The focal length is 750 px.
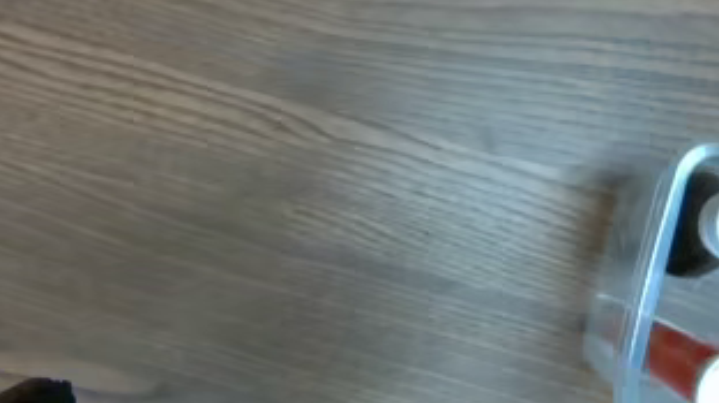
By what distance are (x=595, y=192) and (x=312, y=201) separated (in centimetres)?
15.6

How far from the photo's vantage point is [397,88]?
1.336ft

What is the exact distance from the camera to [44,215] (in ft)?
1.34

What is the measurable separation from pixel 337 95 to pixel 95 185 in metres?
0.14

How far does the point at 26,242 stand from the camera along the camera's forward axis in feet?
1.34

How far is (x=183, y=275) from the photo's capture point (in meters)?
0.41

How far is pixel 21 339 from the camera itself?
0.41 metres

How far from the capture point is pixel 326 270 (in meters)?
0.41

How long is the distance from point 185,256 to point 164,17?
0.13m

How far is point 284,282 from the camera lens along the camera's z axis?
40.8cm

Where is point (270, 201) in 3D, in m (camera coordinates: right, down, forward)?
(-0.046, -0.001, 0.408)

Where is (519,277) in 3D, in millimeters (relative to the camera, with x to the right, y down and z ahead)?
(88, 41, 406)

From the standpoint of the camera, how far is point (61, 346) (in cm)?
41.0

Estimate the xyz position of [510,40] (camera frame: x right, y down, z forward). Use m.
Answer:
(0.084, -0.090, 0.406)

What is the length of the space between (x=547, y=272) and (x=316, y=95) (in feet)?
0.52

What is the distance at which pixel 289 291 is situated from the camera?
408mm

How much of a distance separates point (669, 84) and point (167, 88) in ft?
0.91

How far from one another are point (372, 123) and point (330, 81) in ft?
0.10
